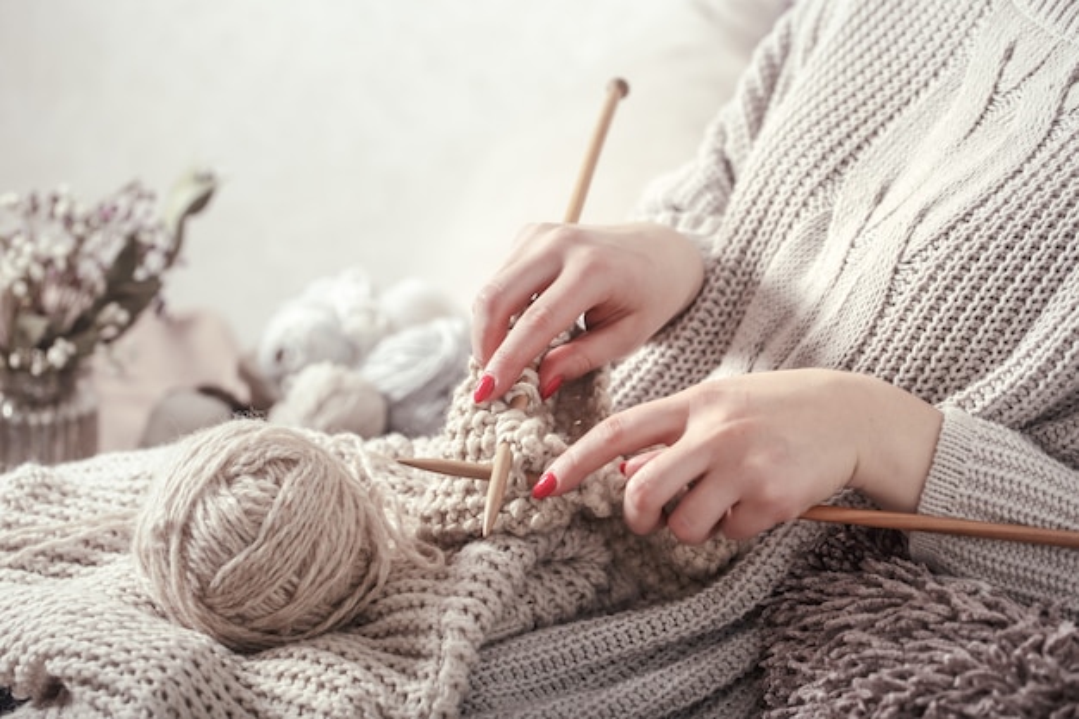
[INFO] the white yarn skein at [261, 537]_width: 118 millimeters
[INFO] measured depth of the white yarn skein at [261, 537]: 775 millimeters
